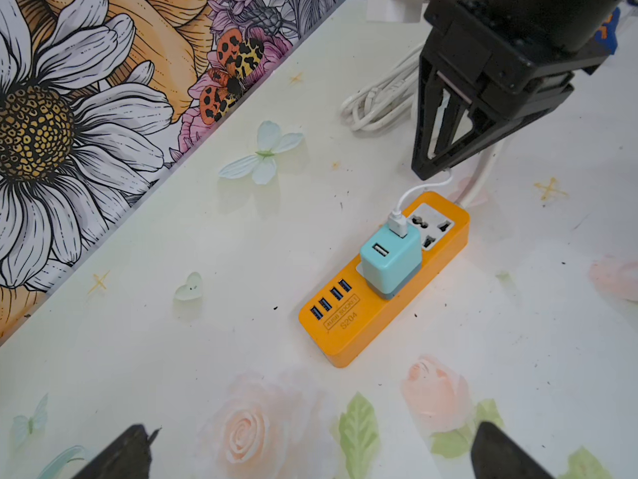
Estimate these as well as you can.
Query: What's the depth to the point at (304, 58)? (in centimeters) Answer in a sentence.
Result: The estimated depth of the point at (304, 58) from the camera is 55.8 cm.
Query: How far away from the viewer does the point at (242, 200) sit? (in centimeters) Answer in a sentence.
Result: In camera coordinates, the point at (242, 200) has a depth of 42.1 cm.
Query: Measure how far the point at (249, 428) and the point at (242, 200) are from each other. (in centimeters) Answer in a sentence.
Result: The 3D distance between the point at (249, 428) and the point at (242, 200) comes to 24.4 cm.
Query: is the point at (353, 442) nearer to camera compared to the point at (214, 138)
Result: Yes
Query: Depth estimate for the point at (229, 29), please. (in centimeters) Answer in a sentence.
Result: The point at (229, 29) is at a depth of 52.4 cm.
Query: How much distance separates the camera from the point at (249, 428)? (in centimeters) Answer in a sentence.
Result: The image puts the point at (249, 428) at a depth of 27.2 cm.
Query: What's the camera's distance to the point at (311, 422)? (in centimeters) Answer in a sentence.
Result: From where the picture was taken, the point at (311, 422) is about 26.1 cm away.
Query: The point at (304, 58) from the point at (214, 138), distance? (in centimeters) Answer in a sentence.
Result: Going straight from the point at (304, 58) to the point at (214, 138) covers 19.4 cm.
